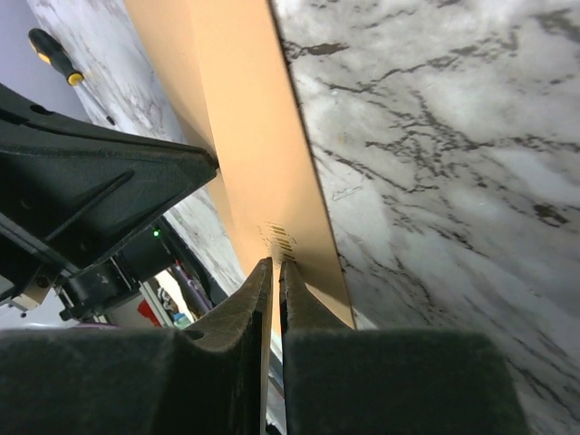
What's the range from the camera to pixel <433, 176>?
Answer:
72 mm
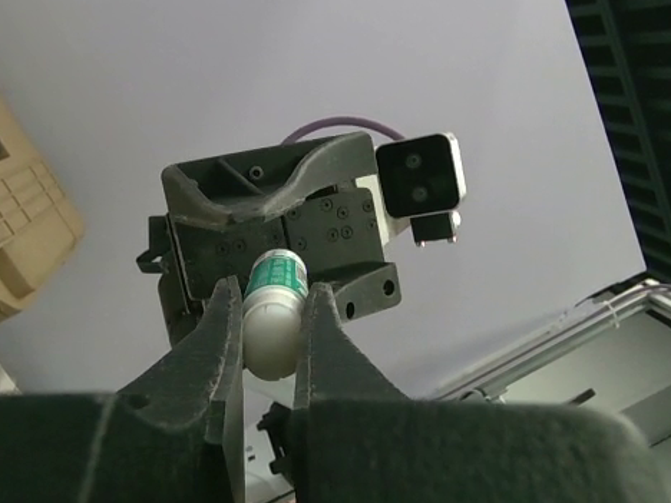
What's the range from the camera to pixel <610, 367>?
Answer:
3167 mm
